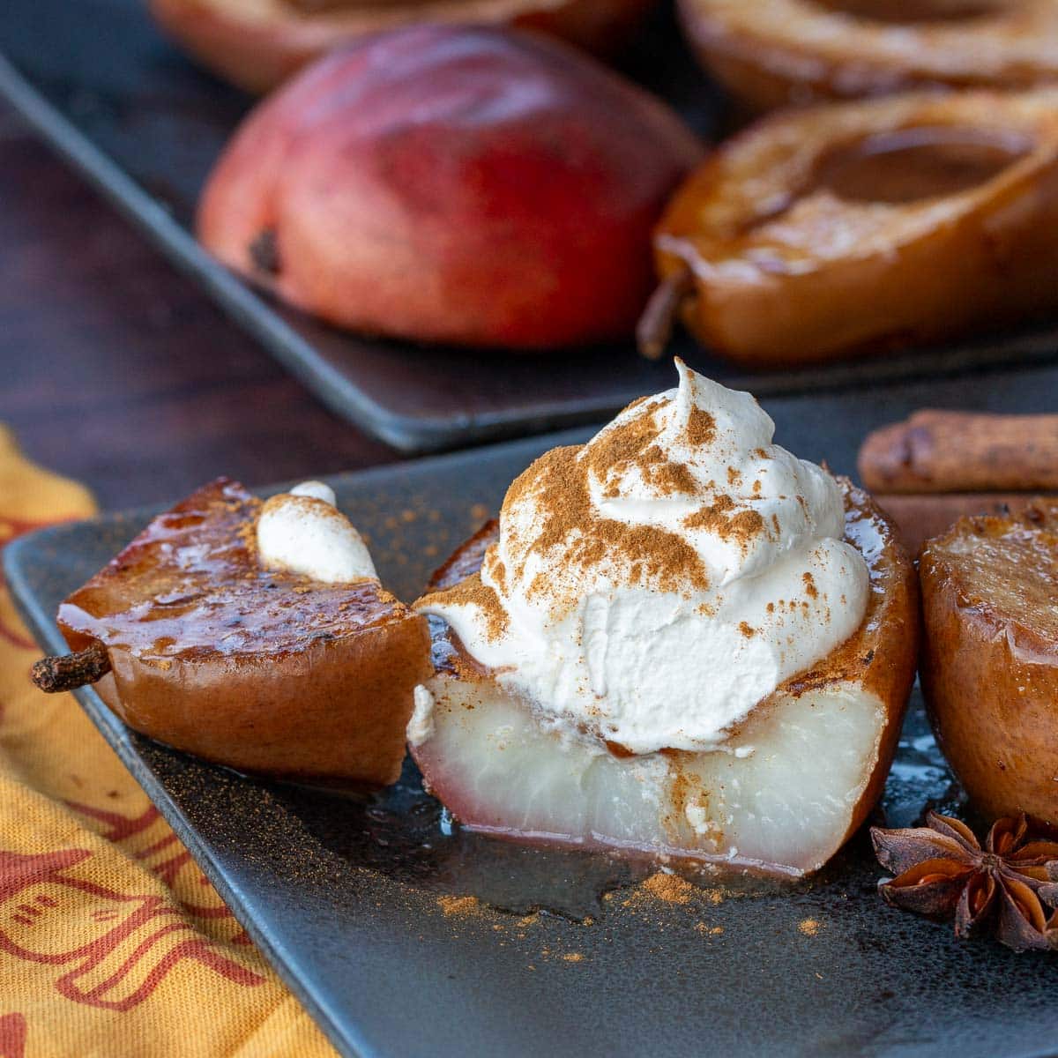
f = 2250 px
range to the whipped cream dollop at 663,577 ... 28.9 cm.
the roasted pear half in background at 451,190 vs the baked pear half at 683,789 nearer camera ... The baked pear half.
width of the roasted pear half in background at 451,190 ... 6.2 cm.
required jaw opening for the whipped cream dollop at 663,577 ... 5.2 cm.
